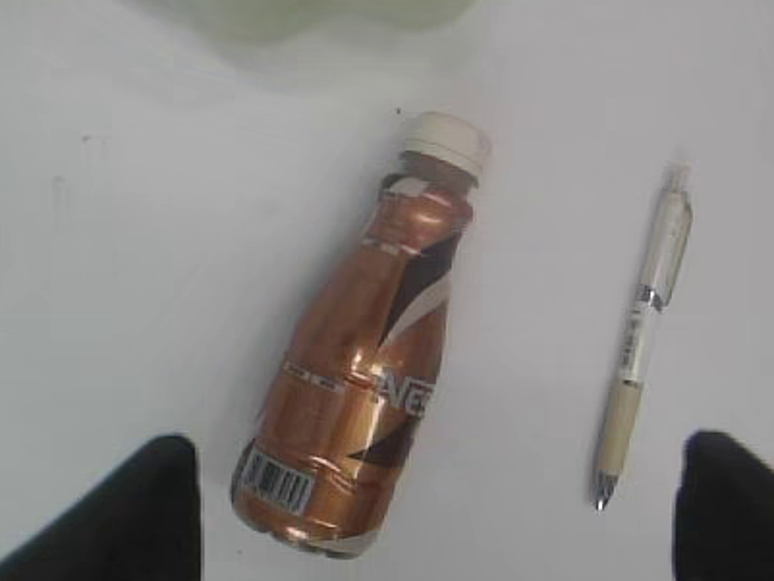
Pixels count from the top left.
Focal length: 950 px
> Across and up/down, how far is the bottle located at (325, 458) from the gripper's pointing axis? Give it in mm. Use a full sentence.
To center the bottle located at (325, 458) on the tool axis, the gripper moves 37 millimeters left and 112 millimeters down.
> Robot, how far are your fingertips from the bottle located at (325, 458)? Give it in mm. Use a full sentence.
From the fingertips, the distance to the bottle located at (325, 458) comes to 215 millimeters.
